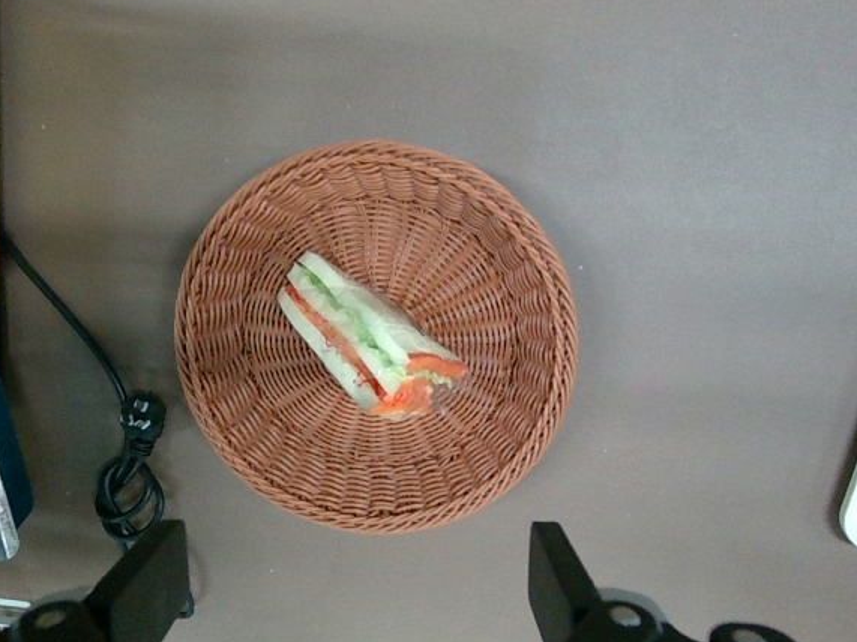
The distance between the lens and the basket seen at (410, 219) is 43.8 centimetres.
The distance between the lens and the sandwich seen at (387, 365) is 35.0 centimetres.
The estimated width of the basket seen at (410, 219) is 28.8 centimetres.
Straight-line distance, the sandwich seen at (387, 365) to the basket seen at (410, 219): 13.9 centimetres.
